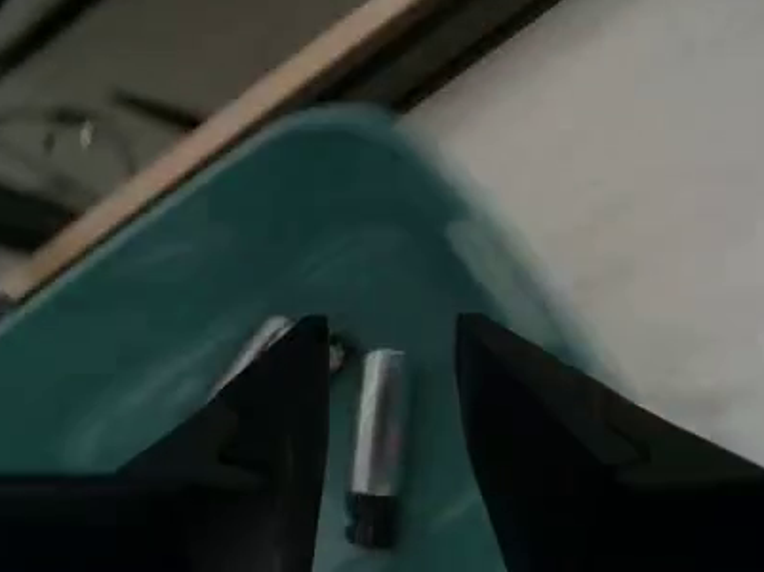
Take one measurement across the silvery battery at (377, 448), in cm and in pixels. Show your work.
True size ≈ 1.3 cm
Opposite edges: (354, 446), (403, 452)
Apparent size = √((403 - 354)² + (452 - 446)²) = 49 px
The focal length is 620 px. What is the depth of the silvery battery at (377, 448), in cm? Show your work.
Distance = focal length · true size / apparent size = 620 · 1.3 / 49 = 16.4 cm
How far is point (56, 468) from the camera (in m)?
0.18
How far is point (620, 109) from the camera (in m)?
0.17
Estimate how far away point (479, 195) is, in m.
0.18
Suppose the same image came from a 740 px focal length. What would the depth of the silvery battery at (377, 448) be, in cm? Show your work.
Distance = focal length · true size / apparent size = 740 · 1.3 / 49 = 19.6 cm
